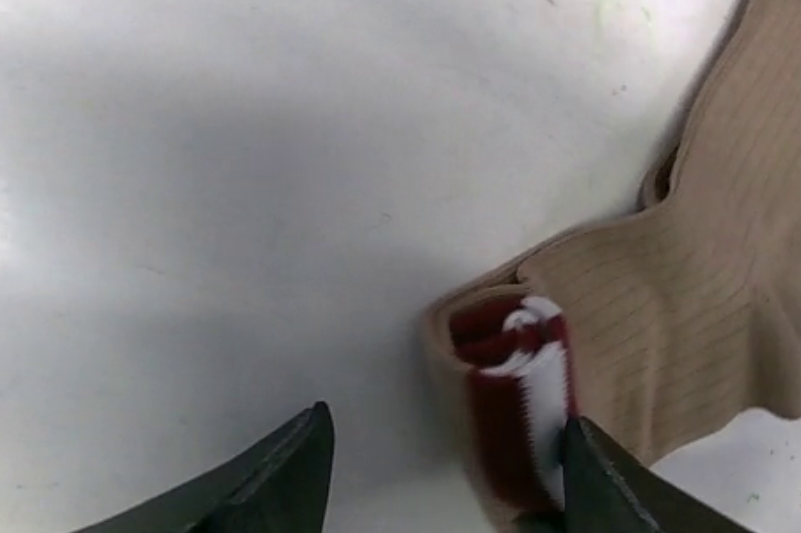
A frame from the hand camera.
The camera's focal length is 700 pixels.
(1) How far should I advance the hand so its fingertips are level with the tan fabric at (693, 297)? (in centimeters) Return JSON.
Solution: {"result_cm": 4.4}
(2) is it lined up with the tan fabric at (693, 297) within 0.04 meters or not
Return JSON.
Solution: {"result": false}
